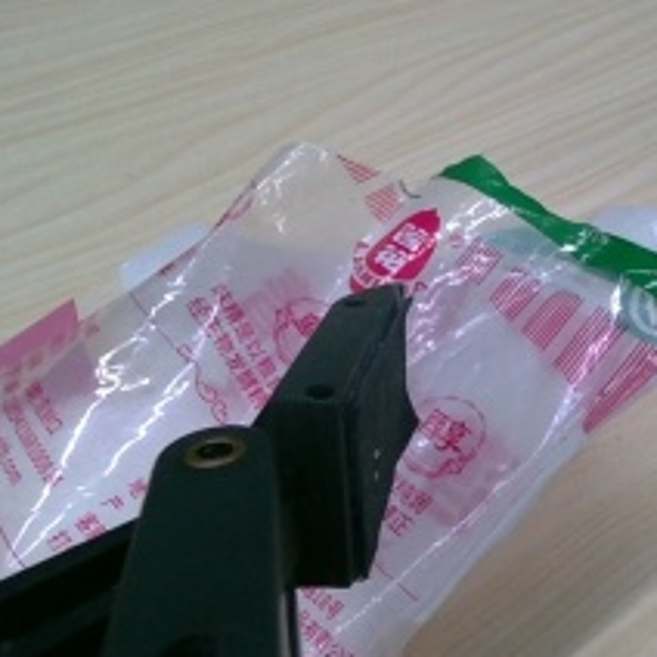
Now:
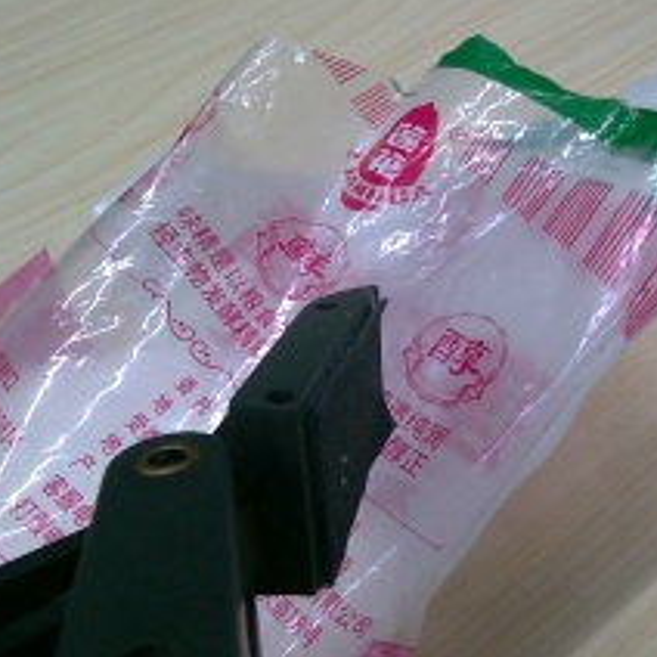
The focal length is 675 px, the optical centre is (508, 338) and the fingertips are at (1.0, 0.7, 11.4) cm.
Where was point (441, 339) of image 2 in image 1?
[429, 418]
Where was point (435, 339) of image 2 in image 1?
[424, 417]
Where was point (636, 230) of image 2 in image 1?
[600, 340]
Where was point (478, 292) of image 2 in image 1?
[463, 380]
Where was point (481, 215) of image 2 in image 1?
[470, 312]
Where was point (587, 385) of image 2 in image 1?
[549, 469]
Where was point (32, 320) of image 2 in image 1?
[73, 372]
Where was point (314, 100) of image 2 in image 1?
[334, 196]
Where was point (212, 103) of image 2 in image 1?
[248, 194]
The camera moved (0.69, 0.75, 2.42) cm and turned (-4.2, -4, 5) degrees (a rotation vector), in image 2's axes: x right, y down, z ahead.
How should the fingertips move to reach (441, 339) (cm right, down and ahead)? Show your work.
Same point in image 1: (429, 418)
Lens distortion: small
With the camera's turn undone = (429, 418) rotated by (4.2, 4, -5) degrees = (482, 372)
Shift in x = 482 - 441 = 41 px
Pixels from centre = 482 - 508 = -26 px
Depth = (focal length × move right - pixels from centre × move ahead) / shift = (675 × 0.69 - (-26) × 2.42) / 41 = (465.75 - (-62.92)) / 41 = 528.67 / 41 = 12.9 cm
Right of the camera = (x - centre x) × depth / focal length = (441 - 508) × 12.9 / 675 = -1.3 cm
Down from the camera = (y - centre y) × depth / focal length = (339 - 338) × 12.9 / 675 = 0.0 cm
From the fingertips = (right, down, depth) - fingertips = (-1.3, 0.0, 12.9) - (1.0, 0.7, 11.4) = (-2.3, -0.7, 1.5) cm
Between the fingers? no
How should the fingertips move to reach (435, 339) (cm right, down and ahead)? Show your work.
Same point in image 1: (424, 417)
Lens distortion: small
With the camera's turn undone = (424, 417) rotated by (4.2, 4, -5) degrees = (477, 372)
Shift in x = 477 - 435 = 42 px
Pixels from centre = 477 - 508 = -31 px
Depth = (focal length × move right - pixels from centre × move ahead) / shift = (675 × 0.69 - (-31) × 2.42) / 42 = (465.75 - (-75.02)) / 42 = 540.77 / 42 = 12.9 cm
Right of the camera = (x - centre x) × depth / focal length = (435 - 508) × 12.9 / 675 = -1.4 cm
Down from the camera = (y - centre y) × depth / focal length = (339 - 338) × 12.9 / 675 = 0.0 cm
From the fingertips = (right, down, depth) - fingertips = (-1.4, 0.0, 12.9) - (1.0, 0.7, 11.4) = (-2.4, -0.7, 1.5) cm
Between the fingers? no
